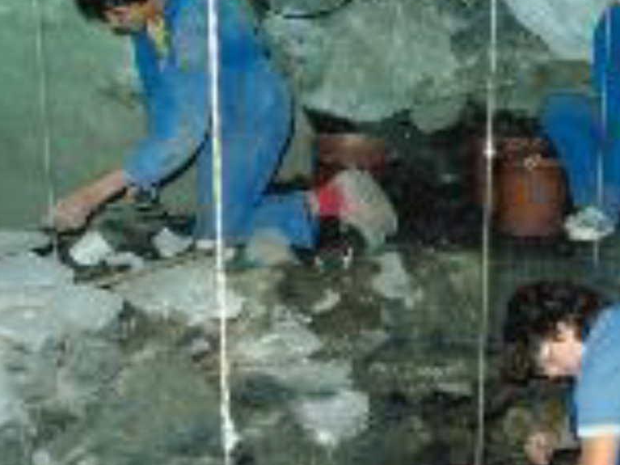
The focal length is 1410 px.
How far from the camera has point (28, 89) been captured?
8.61m

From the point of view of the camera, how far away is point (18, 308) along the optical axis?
20.7 ft

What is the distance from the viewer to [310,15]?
10212 millimetres

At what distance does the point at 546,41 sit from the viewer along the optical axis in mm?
10180

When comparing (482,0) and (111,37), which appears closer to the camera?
(111,37)

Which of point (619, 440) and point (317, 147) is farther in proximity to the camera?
point (317, 147)

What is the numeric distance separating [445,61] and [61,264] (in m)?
4.27

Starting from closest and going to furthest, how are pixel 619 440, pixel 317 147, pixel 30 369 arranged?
pixel 619 440
pixel 30 369
pixel 317 147

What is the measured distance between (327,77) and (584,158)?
2.49 metres

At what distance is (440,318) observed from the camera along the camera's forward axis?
23.6 feet

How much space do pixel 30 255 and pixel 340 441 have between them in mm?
1851

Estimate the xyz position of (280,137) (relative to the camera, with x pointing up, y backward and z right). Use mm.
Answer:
(532, -7884, -161)

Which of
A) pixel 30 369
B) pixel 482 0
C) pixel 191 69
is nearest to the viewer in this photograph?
pixel 30 369

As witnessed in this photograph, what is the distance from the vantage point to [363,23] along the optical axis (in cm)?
1020

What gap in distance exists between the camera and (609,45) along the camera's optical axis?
8.01m

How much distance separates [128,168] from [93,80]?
1.74m

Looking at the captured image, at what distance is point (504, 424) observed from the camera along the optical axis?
6.20m

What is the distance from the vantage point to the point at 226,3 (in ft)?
24.9

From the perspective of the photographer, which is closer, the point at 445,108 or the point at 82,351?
the point at 82,351

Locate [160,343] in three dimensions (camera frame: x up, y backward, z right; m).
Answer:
(-0.54, -6.85, -0.72)

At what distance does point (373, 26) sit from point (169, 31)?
3193 millimetres

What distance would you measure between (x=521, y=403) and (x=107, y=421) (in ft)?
6.08

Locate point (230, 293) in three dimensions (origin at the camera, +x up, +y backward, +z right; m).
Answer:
(-0.32, -7.25, -0.41)
